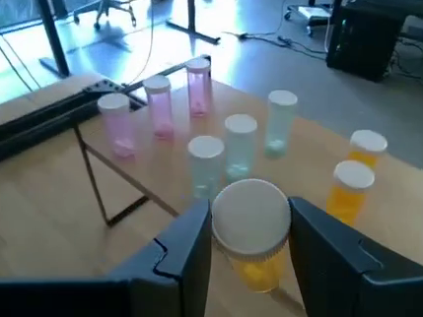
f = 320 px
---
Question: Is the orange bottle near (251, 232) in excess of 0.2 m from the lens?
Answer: No.

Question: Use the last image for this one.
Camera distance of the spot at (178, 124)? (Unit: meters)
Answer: 0.35 m.

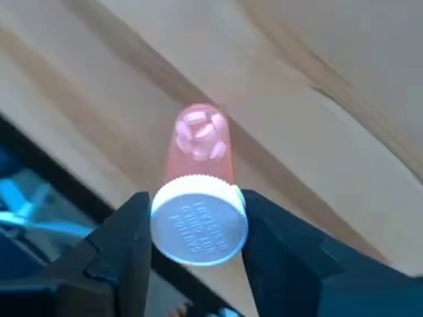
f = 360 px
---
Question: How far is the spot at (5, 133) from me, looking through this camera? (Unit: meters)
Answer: 0.20 m.

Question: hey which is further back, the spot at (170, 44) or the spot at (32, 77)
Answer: The spot at (32, 77).

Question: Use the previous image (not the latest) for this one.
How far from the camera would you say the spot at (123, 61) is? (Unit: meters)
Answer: 2.70 m.

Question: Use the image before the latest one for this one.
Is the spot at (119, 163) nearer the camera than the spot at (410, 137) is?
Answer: Yes.

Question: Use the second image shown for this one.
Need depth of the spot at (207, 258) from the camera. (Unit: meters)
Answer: 0.10 m.

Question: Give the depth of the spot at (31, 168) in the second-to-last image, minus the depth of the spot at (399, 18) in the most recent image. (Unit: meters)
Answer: 0.39 m.

